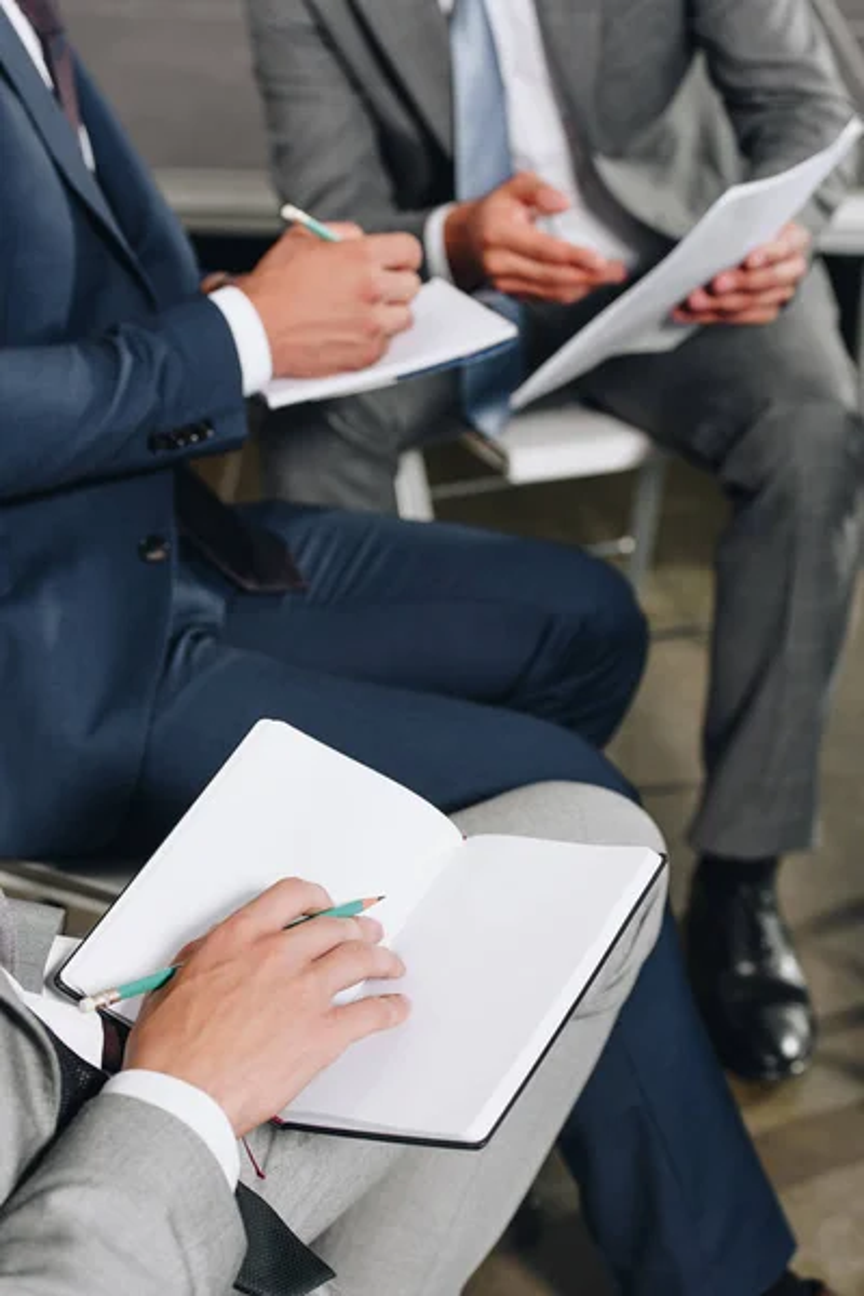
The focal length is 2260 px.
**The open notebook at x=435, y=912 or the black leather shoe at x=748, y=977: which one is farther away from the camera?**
Farther: the black leather shoe

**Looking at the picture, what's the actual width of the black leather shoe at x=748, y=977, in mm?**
About 88 millimeters, judging by the image.

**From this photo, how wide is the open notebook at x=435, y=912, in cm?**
Something like 24.3 centimeters.

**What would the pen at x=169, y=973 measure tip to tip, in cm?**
Approximately 16.8 centimeters.

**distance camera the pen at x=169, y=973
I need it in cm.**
118.0 centimeters or so.

